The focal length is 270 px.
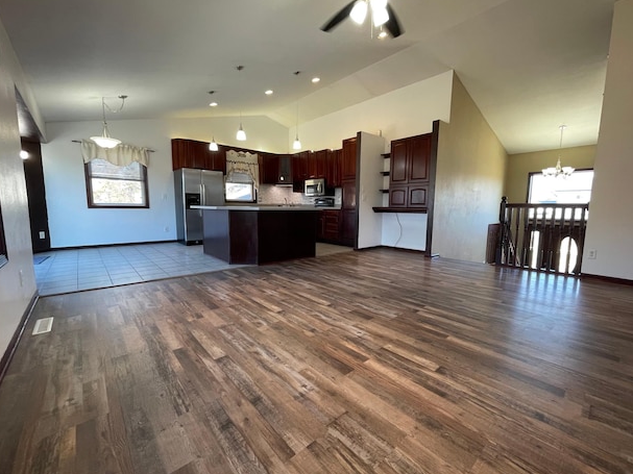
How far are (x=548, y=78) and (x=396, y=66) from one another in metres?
2.76

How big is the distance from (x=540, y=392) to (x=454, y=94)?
5377mm

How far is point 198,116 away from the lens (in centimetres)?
693

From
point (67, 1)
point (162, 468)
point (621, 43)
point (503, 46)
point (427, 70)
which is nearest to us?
point (162, 468)

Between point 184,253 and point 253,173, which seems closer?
point 184,253

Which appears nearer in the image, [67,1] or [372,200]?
[67,1]

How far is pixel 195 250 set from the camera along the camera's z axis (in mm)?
5906

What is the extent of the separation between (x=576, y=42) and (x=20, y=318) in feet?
24.6

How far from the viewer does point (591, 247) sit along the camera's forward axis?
3.61 m

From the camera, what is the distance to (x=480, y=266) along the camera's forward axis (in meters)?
4.47

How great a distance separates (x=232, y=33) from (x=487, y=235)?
289 inches

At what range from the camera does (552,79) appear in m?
4.98

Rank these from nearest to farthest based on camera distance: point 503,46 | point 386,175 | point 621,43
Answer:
point 621,43, point 503,46, point 386,175

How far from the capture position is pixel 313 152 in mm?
7439

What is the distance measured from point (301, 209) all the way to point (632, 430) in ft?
14.2

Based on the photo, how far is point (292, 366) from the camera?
5.62 ft

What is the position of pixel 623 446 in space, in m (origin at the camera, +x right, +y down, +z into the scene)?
(1.29, 0.88, 1.11)

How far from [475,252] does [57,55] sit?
8.13m

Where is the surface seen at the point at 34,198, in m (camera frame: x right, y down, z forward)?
(-5.46, -0.75, 5.46)

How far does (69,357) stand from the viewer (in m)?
1.84

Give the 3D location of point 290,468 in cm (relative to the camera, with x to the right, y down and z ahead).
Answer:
(-10, 88, 104)

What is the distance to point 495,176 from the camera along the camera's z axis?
7636 millimetres

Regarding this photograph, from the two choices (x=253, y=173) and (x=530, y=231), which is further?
(x=253, y=173)
